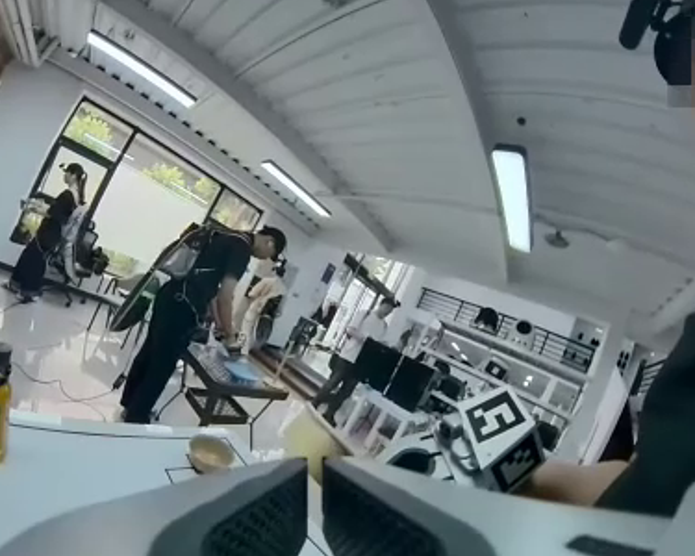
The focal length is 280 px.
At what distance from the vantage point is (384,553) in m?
0.058

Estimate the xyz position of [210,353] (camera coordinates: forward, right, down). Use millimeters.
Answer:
(1649, -898, 478)

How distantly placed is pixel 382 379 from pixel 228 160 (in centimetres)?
383.2

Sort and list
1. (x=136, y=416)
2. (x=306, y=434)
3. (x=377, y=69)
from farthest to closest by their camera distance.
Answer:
1. (x=377, y=69)
2. (x=136, y=416)
3. (x=306, y=434)

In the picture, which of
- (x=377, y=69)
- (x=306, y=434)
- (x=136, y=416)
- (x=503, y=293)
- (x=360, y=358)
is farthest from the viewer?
(x=503, y=293)

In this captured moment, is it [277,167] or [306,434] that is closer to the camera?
[306,434]

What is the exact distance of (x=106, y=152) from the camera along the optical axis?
9.885 feet

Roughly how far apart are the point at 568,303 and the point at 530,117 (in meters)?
2.524

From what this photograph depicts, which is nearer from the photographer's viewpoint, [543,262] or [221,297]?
[221,297]

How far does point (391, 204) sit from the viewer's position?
138.92 inches

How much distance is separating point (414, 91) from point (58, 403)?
3183mm

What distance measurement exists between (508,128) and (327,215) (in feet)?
8.190

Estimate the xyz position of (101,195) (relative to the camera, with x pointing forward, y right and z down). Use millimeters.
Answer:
(3087, -3398, -1317)

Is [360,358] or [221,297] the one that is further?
[360,358]

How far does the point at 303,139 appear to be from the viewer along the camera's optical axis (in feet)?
9.746

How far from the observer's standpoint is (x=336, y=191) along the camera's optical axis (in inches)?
138.07

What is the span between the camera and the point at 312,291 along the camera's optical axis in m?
4.323

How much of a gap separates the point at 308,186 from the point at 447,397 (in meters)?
3.205

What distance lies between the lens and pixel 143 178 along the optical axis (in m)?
3.498

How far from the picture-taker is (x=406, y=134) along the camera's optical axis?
229.3 cm

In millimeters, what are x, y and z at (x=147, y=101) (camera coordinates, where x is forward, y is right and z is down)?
(2984, -2560, -2506)

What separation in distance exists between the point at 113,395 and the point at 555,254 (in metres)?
4.255

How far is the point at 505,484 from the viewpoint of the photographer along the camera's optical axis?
20.5 cm
